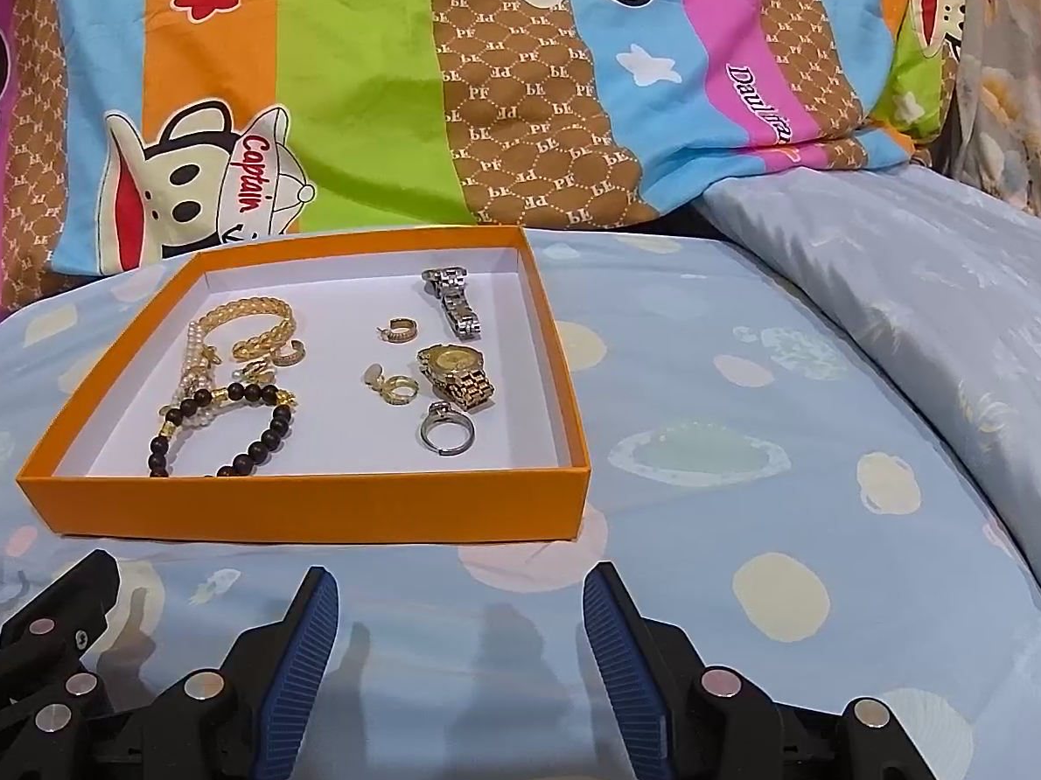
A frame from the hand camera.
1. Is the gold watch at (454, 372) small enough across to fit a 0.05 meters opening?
yep
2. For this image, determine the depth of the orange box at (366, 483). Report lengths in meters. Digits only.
0.151
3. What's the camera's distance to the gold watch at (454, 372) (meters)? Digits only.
0.216
